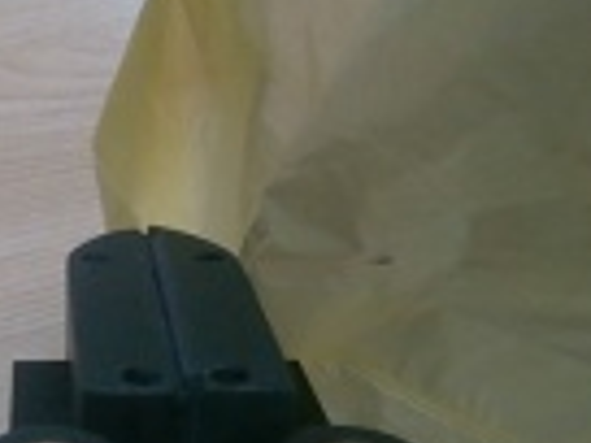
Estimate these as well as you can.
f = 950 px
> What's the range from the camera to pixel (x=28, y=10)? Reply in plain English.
The camera is separated from pixel (x=28, y=10) by 277 millimeters.
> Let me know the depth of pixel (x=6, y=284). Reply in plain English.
The range from the camera to pixel (x=6, y=284) is 223 millimeters.
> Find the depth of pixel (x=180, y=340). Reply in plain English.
Pixel (x=180, y=340) is at a depth of 90 millimeters.
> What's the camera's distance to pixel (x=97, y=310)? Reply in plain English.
The camera is separated from pixel (x=97, y=310) by 96 millimeters.
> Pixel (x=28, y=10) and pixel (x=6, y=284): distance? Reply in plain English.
Pixel (x=28, y=10) and pixel (x=6, y=284) are 96 millimeters apart.
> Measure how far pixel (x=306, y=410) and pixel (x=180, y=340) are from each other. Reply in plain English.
Pixel (x=180, y=340) lies at a distance from pixel (x=306, y=410) of about 14 millimeters.
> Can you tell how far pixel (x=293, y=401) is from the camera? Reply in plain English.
The camera is separated from pixel (x=293, y=401) by 85 millimeters.
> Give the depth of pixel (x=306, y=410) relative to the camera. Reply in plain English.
Looking through the camera, pixel (x=306, y=410) is about 92 millimeters away.
